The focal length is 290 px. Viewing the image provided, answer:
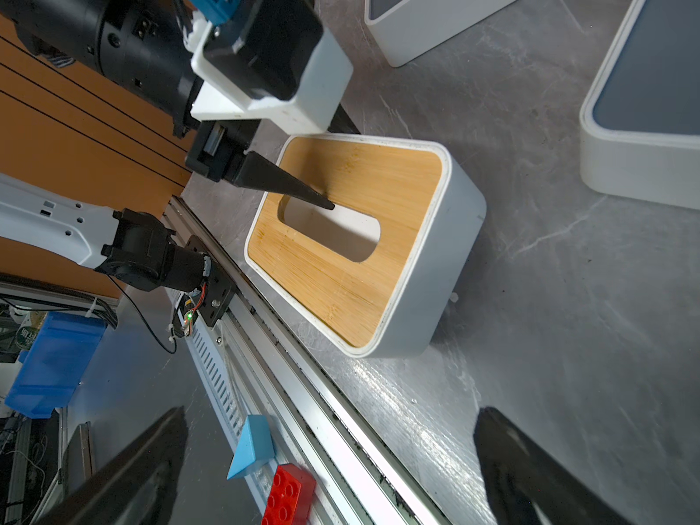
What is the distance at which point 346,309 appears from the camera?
0.183 m

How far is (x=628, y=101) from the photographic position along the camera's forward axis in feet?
0.541

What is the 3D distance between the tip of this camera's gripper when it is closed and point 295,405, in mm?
242

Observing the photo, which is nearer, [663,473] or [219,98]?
[219,98]

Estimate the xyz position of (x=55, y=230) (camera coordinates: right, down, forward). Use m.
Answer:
(-0.333, -0.034, 0.310)

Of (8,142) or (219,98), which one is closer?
(219,98)

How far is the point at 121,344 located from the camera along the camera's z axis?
595mm

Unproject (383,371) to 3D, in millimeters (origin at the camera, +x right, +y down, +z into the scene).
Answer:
(28, 88, 261)

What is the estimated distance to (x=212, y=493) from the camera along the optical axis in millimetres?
330

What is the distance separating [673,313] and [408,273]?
15.2 centimetres

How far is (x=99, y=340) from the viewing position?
665 mm

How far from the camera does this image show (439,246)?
0.167 m

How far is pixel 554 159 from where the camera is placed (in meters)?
0.234

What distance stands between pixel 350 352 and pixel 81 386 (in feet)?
2.713

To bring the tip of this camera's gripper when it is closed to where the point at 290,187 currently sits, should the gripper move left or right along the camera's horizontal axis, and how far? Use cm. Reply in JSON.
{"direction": "left", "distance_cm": 3.4}

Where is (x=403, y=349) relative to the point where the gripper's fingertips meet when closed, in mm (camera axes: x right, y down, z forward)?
(38, 1, 88)

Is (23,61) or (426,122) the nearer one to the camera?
(426,122)

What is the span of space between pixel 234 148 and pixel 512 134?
0.743 feet

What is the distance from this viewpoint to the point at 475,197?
17.9 cm

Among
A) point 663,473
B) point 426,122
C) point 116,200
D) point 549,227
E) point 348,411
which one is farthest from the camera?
point 116,200

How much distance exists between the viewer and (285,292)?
0.731ft

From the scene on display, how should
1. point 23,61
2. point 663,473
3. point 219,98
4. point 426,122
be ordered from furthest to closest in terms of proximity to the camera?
point 23,61, point 426,122, point 663,473, point 219,98

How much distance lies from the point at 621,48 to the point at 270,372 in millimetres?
378

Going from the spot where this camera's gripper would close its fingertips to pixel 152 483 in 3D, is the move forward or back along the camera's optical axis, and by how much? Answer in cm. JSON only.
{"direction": "back", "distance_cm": 1.7}

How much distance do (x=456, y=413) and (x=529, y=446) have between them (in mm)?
158

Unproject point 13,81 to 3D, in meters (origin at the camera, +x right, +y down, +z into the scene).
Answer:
(-0.568, -0.284, 0.452)

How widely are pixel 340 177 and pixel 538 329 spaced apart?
0.548ft
